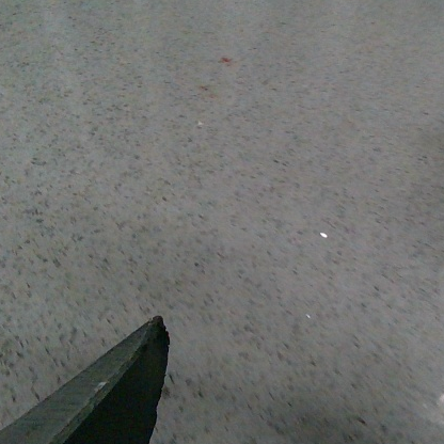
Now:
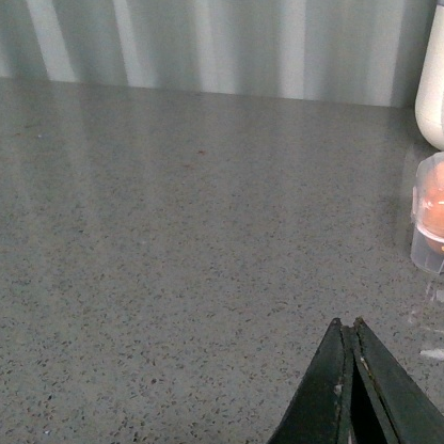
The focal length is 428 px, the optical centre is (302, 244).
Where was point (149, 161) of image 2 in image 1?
[148, 72]
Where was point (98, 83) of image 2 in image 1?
out of view
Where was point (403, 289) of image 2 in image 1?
out of view
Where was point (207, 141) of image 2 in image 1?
[234, 39]
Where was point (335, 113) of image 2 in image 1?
[410, 4]
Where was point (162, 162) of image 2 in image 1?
[168, 76]
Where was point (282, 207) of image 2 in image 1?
[348, 195]
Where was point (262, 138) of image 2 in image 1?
[311, 41]
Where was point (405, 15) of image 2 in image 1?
out of view
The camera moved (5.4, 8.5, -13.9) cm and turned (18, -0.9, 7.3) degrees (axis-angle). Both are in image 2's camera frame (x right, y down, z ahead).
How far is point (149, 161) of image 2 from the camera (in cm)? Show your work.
Match in image 1: (148, 72)
Lens distortion: small
Without the rotation = (148, 72) rotated by (-18, 0.9, -7.3) degrees = (154, 234)
Parallax in y = 234 - 161 = 73 px
Pixels from centre = 234 - 244 = -10 px
Depth = (focal length * move down - pixels from centre * move ahead) / parallax = (428 * 8.5 - (-10) * (-13.9)) / 73 = (3638 - 139) / 73 = 3499 / 73 = 47.9 cm
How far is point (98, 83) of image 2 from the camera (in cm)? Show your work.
Match in image 1: out of view, so can't triangulate
Depth by eye ≈ 77.5 cm
